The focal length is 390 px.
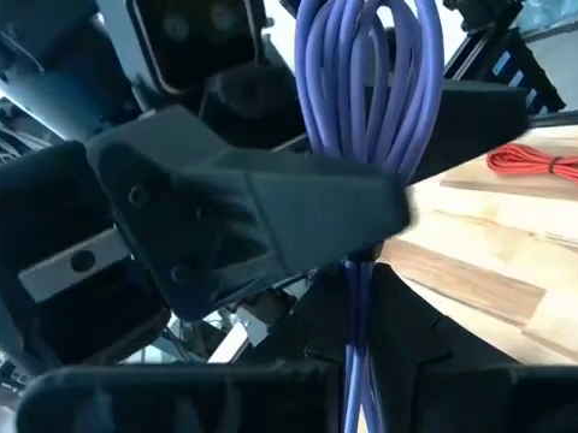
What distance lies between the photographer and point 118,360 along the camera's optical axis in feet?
0.383

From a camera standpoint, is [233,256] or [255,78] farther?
[255,78]

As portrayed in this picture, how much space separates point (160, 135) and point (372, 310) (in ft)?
0.225

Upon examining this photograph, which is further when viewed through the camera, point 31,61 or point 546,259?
point 546,259

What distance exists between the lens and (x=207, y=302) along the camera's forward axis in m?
0.112

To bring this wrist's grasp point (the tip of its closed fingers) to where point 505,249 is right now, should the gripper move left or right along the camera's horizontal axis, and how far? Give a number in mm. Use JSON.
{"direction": "right", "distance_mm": 189}

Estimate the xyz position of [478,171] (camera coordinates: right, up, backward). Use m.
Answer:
(0.236, 0.056, -0.464)

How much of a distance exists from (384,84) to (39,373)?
114 mm

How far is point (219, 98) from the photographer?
0.145m

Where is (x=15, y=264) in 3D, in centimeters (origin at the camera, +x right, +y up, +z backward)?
(-6.9, -1.2, -10.6)

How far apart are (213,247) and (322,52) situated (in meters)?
0.056

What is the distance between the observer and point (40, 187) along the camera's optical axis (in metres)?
0.105

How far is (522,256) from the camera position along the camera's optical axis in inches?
13.28

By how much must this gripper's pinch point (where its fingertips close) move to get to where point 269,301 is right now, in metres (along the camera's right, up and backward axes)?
(-0.049, -0.105, -0.470)

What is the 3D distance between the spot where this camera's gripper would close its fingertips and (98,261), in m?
0.074

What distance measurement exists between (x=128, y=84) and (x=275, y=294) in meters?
0.441

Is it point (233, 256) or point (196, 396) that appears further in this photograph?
point (233, 256)

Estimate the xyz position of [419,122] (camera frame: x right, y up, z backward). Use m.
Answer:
(0.029, 0.021, -0.085)

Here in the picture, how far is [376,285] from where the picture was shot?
0.088 metres

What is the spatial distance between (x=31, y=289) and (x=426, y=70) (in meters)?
0.112

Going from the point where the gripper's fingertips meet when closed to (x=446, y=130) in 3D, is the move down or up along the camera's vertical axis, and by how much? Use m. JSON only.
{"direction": "up", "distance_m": 0.044}

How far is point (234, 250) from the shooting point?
9.9 cm

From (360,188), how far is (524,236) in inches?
14.13

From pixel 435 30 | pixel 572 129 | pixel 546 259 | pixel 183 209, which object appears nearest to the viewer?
pixel 435 30

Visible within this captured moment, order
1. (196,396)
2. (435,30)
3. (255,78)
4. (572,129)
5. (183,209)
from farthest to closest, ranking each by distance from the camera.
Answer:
1. (572,129)
2. (255,78)
3. (183,209)
4. (435,30)
5. (196,396)

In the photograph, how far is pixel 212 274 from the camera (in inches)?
4.28

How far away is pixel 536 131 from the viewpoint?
425mm
